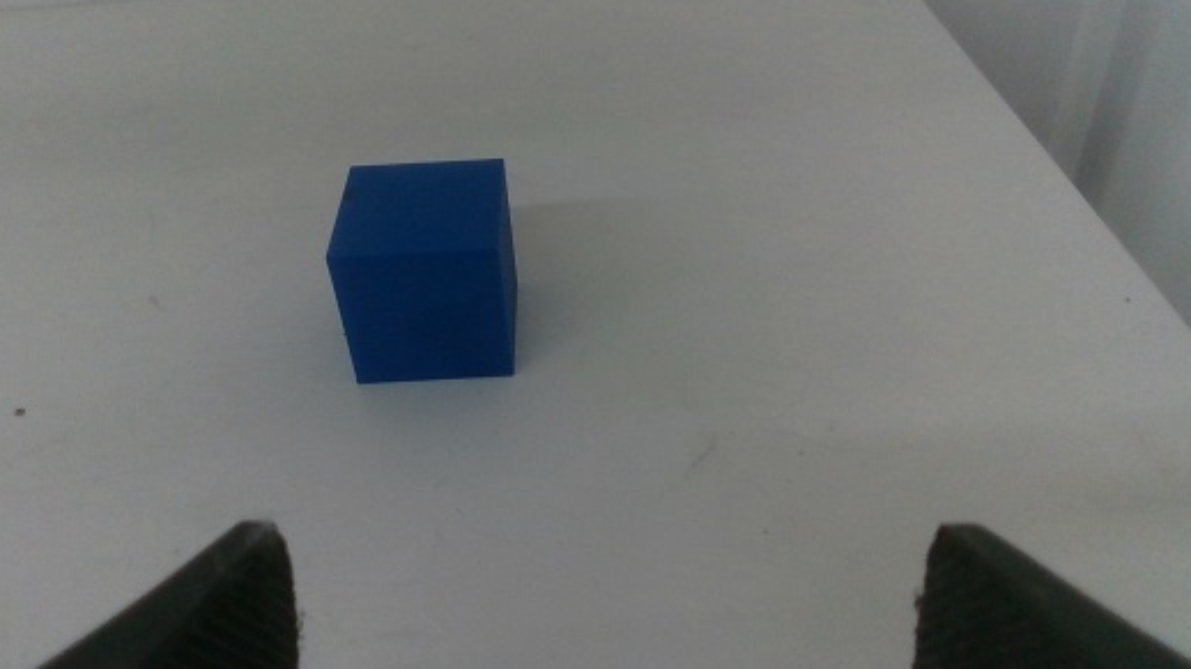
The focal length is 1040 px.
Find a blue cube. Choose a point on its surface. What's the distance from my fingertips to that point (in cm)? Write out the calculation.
Where the fingertips would meet: at (603, 600), depth ≈ 11.9 cm
Blue cube: at (424, 277), depth ≈ 30.5 cm
Forward = object depth − fingertip depth = 30.5 − 11.9 = 18.6 cm
Right of the fingertips ≈ -4.1 cm
Down from the fingertips ≈ -4.5 cm
Straight-line distance = √(forward² + right² + down²) = √(18.6² + (-4.1)² + (-4.5)²) = 19.6 cm
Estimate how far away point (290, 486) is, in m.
0.302
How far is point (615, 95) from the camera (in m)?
0.478
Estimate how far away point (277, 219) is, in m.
0.413
